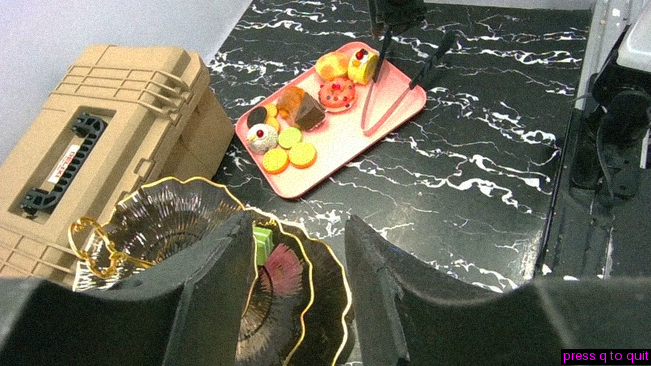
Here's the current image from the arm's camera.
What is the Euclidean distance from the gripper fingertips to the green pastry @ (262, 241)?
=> 9.6 inches
